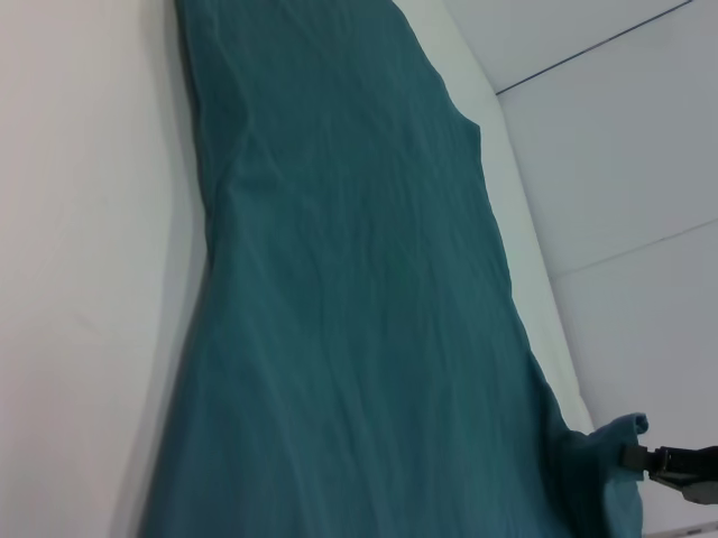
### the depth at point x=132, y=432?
20.8 cm

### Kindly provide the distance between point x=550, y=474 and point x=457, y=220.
24.6 cm

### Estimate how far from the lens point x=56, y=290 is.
20.0 cm

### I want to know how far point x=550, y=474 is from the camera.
61.7 cm

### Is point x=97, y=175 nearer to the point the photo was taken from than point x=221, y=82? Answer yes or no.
yes

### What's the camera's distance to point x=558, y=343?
91.1 cm

